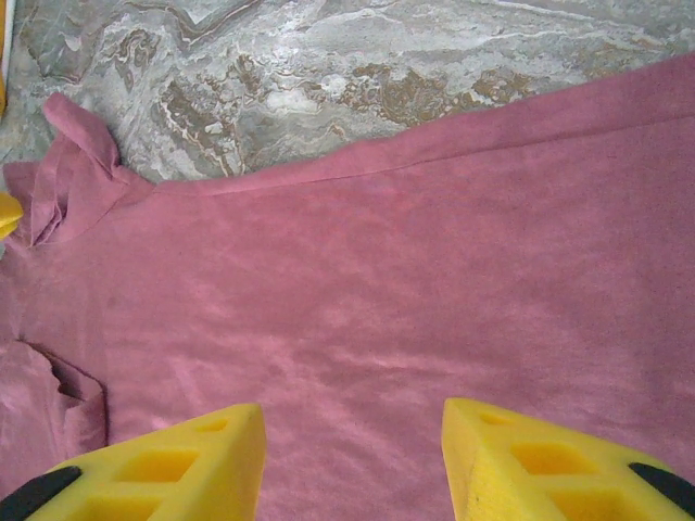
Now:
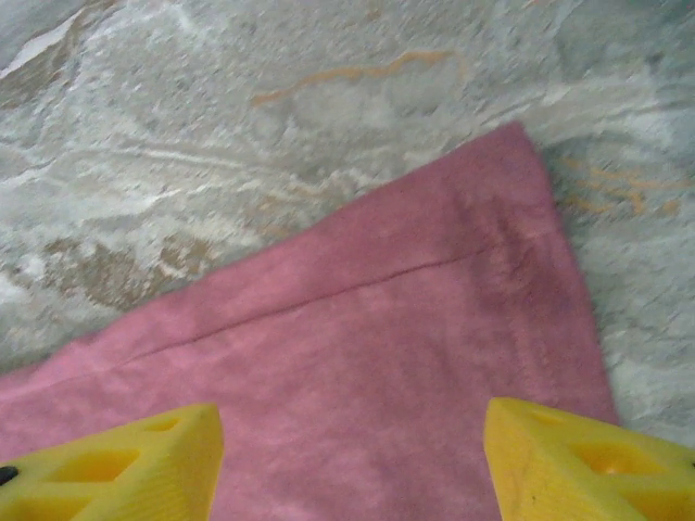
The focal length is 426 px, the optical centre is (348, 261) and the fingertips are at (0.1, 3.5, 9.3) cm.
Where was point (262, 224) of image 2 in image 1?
[592, 66]
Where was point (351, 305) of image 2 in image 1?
[668, 133]
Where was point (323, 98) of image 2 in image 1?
out of view
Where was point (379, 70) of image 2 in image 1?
out of view
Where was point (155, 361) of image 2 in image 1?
[437, 167]
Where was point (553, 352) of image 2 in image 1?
out of view
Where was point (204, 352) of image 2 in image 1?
[495, 162]
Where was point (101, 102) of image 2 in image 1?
out of view
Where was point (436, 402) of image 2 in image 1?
out of view
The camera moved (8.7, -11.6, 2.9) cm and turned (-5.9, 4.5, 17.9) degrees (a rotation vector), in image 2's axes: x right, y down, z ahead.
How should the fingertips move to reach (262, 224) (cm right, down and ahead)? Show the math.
Match in image 1: (592, 66)
Lens distortion: small
Without the rotation = (592, 66) rotated by (5.9, -4.5, -17.9) degrees = (484, -45)
Disparity in y = -45 - 224 = -269 px
Pixels from centre = -45 - 261 = -306 px
Depth = (focal length · move down - pixels from centre · move ahead) / disparity = (426 · (-11.6) - (-306) · 2.9) / (-269) = (-4941.6 - (-887.4)) / (-269) = -4054.2 / (-269) = 15.1 cm
Right of the camera = (x - centre x) · depth / focal length = (262 - 348) · 15.1 / 426 = -3.0 cm
Down from the camera = (y - centre y) · depth / focal length = (224 - 261) · 15.1 / 426 = -1.3 cm
Offset = (right, down, depth) - fingertips = (-3.0, -1.3, 15.1) - (0.1, 3.5, 9.3) = (-3.1, -4.8, 5.8) cm
Would the fingertips close on that exact spot? no
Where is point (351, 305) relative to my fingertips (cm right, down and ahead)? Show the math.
Match in image 1: (668, 133)
Lens distortion: small
Without the rotation = (668, 133) rotated by (5.9, -4.5, -17.9) degrees = (572, 4)
Disparity in y = 4 - 305 = -301 px
Pixels from centre = 4 - 261 = -257 px
Depth = (focal length · move down - pixels from centre · move ahead) / disparity = (426 · (-11.6) - (-257) · 2.9) / (-301) = (-4941.6 - (-745.3)) / (-301) = -4196.3 / (-301) = 13.9 cm
Right of the camera = (x - centre x) · depth / focal length = (351 - 348) · 13.9 / 426 = 0.1 cm
Down from the camera = (y - centre y) · depth / focal length = (305 - 261) · 13.9 / 426 = 1.4 cm
Offset = (right, down, depth) - fingertips = (0.1, 1.4, 13.9) - (0.1, 3.5, 9.3) = (0.0, -2.1, 4.6) cm
Would the fingertips close on that exact spot? no
